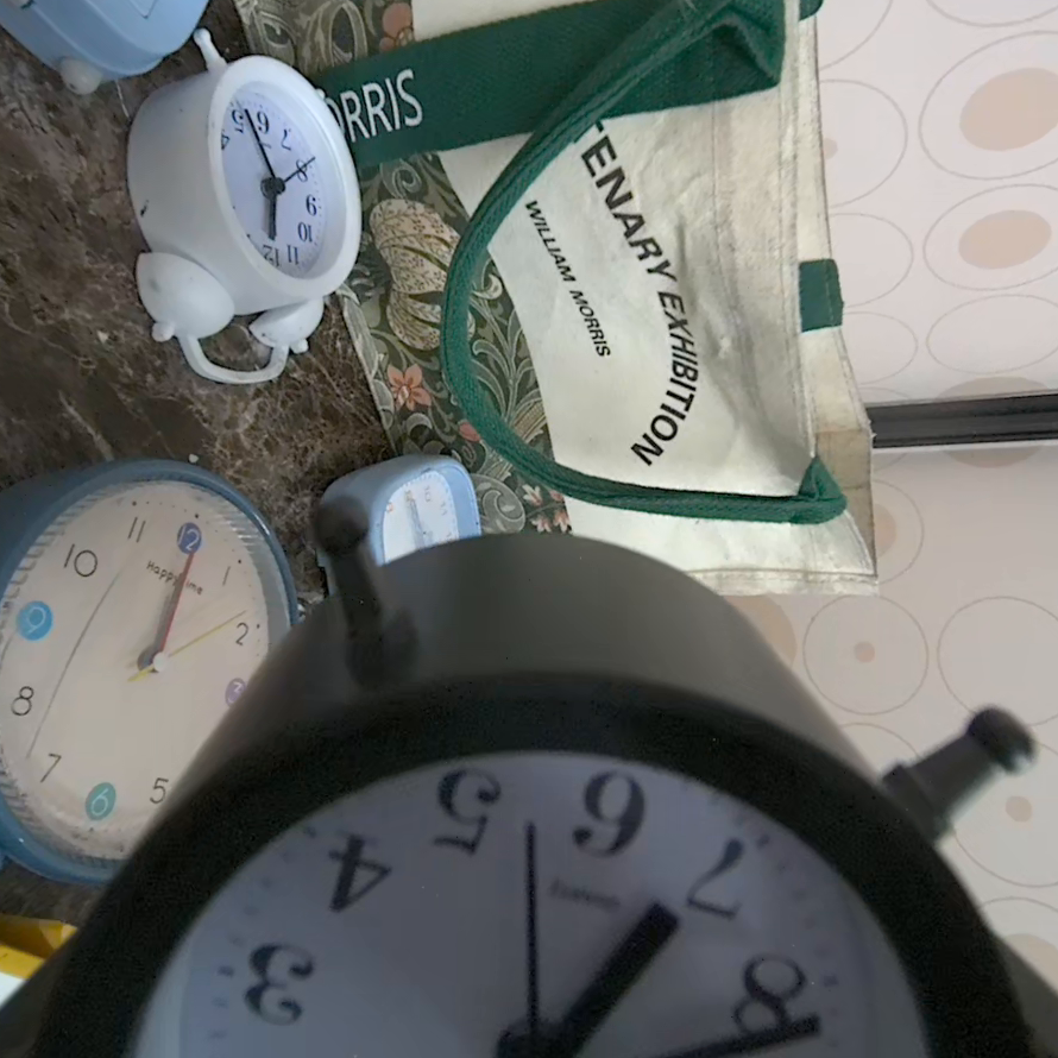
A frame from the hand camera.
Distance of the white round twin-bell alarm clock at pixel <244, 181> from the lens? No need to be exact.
31 cm from the camera.
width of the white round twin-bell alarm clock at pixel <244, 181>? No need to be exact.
I'd say 9 cm.
